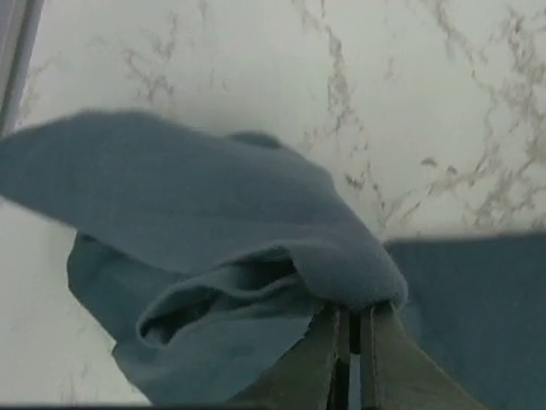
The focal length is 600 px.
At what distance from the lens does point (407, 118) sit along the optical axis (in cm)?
48.6

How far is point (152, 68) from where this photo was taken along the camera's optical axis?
1.709 feet

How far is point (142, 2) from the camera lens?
53.0 cm

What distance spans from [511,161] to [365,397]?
0.434m

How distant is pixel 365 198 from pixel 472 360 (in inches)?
6.16

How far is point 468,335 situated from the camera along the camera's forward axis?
454mm

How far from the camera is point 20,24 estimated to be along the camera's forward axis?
1.859 ft

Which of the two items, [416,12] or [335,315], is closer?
[335,315]

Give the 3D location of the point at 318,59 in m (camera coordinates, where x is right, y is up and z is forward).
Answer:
(0.039, 0.122, 0.502)

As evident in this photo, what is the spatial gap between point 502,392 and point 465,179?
0.574 feet

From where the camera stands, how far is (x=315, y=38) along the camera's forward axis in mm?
505

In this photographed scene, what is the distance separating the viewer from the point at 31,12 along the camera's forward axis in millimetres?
561

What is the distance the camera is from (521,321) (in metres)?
0.448

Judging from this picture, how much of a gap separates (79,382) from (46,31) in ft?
0.964

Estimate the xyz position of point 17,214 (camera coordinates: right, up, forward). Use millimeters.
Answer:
(-206, -8, 520)

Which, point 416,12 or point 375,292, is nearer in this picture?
point 375,292

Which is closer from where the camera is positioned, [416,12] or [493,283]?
[493,283]
